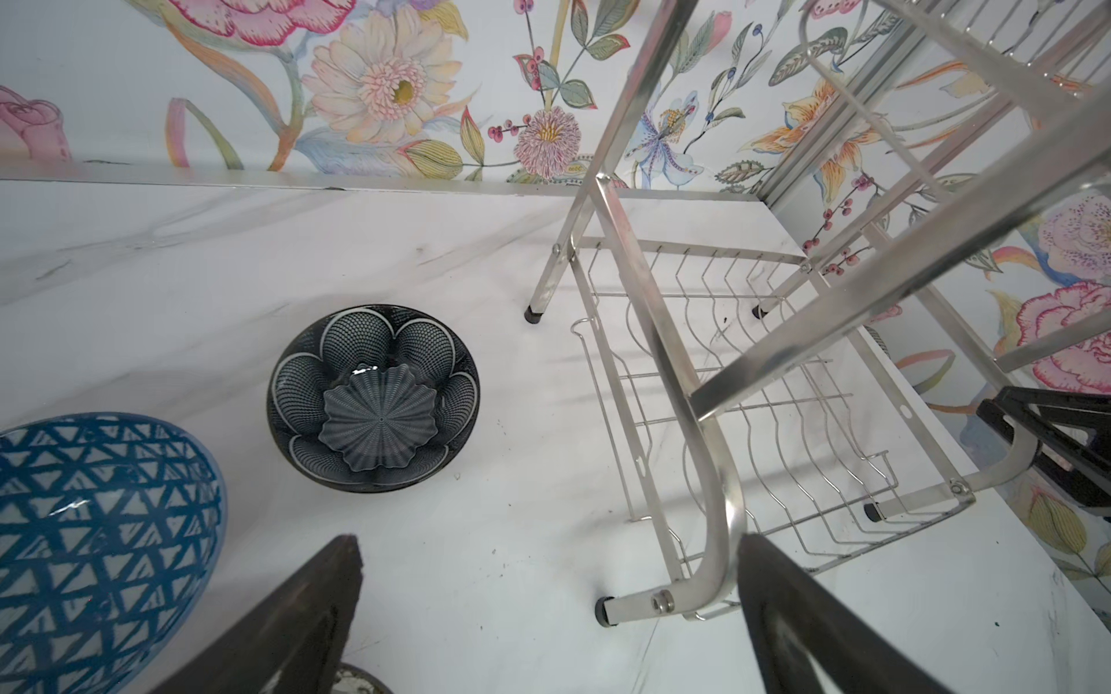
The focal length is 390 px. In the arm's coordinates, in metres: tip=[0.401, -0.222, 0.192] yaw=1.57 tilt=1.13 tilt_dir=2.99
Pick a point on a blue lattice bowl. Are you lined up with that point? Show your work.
Blue lattice bowl: pixel (113, 509)
Where the gripper would land if lowered straight down: (450, 614)
Gap right in the image ≈ -0.177 m
Gap up in the image ≈ 0.039 m
Image right, in the arm's axes = (cos(yaw), sin(yaw)) = (cos(1.57), sin(1.57)) = (0.001, 1.000)
Image up, in the arm's axes = (-sin(yaw), cos(yaw)) = (-1.000, 0.001)
Move = gap right × image right + gap up × image up = -0.177 × (0.001, 1.000) + 0.039 × (-1.000, 0.001) = (-0.039, -0.177) m
Goal = tip + move = (0.401, -0.222) + (-0.039, -0.177) = (0.362, -0.399) m
Distance to move = √((-0.039)² + (-0.177)²) = 0.181 m
Lined up (within 0.02 m)? 0.181 ≥ 0.02, so no
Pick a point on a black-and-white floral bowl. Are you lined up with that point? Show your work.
Black-and-white floral bowl: pixel (372, 394)
Where the gripper would land if lowered straight down: (450, 614)
Gap right in the image ≈ -0.072 m
Gap up in the image ≈ 0.118 m
Image right, in the arm's axes = (cos(yaw), sin(yaw)) = (cos(1.57), sin(1.57)) = (0.001, 1.000)
Image up, in the arm's axes = (-sin(yaw), cos(yaw)) = (-1.000, 0.001)
Move = gap right × image right + gap up × image up = -0.072 × (0.001, 1.000) + 0.118 × (-1.000, 0.001) = (-0.118, -0.072) m
Goal = tip + move = (0.401, -0.222) + (-0.118, -0.072) = (0.283, -0.294) m
Distance to move = √((-0.118)² + (-0.072)²) = 0.138 m
Lined up (within 0.02 m)? 0.138 ≥ 0.02, so no
